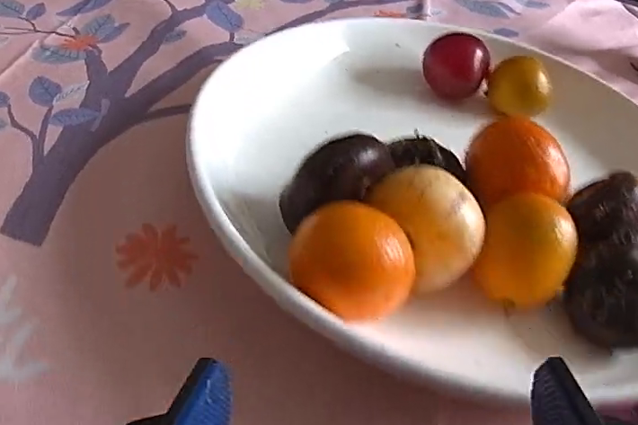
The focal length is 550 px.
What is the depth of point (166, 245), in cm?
20.0
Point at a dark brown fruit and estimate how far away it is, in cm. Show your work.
Position in the image: (343, 168)
Opposite edges: (279, 201), (388, 150)
Apparent span = √((388 - 279)² + (201 - 150)²) = 120 px
Physical span ≈ 4.1 cm
Distance = focal length · physical span / apparent span = 550 · 4.1 / 120 = 18.8 cm
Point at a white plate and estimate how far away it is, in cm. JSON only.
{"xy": [304, 86], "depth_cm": 27.2}
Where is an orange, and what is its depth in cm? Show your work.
Position in the image: (349, 257)
Opposite edges: (301, 225), (408, 296)
Apparent span = √((408 - 301)² + (296 - 225)²) = 128 px
Physical span ≈ 3.8 cm
Distance = focal length · physical span / apparent span = 550 · 3.8 / 128 = 16.3 cm
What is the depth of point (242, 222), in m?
0.188
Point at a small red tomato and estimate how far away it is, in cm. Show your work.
Position in the image: (454, 62)
Opposite edges: (456, 32), (456, 100)
Apparent span = 100 - 32 = 68 px
Physical span ≈ 3.8 cm
Distance = focal length · physical span / apparent span = 550 · 3.8 / 68 = 30.7 cm
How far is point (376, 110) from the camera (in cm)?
28.5
